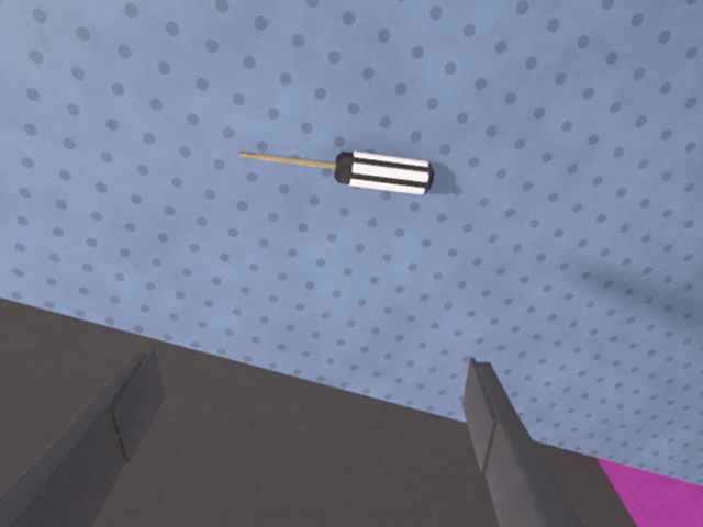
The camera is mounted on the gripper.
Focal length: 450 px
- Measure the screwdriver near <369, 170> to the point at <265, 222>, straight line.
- Approximately 8.4 cm
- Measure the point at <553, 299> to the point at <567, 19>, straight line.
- Approximately 20.0 cm
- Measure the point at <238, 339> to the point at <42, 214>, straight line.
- Approximately 16.1 cm
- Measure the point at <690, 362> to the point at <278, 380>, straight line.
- Approximately 143.7 cm
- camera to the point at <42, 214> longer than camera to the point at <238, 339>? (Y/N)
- N
